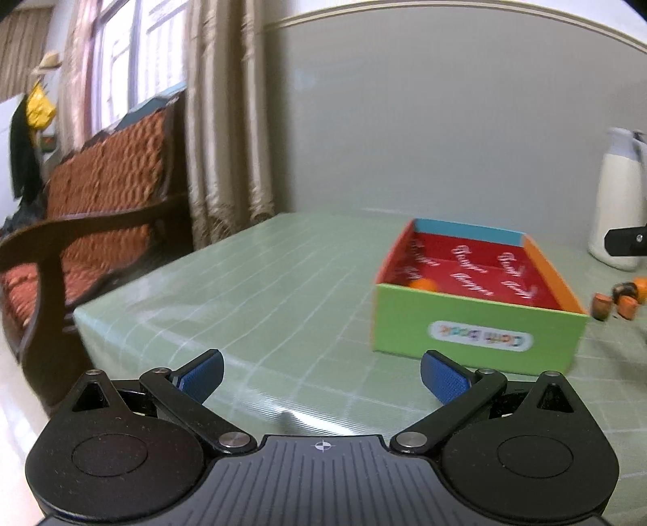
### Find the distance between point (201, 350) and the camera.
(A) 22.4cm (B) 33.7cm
(A) 22.4cm

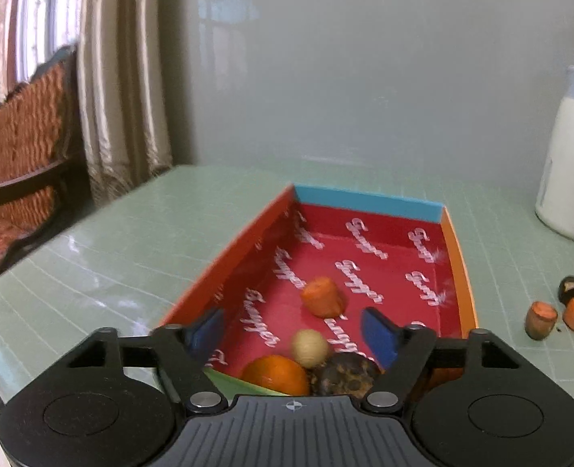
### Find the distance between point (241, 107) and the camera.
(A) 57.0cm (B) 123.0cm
(A) 57.0cm

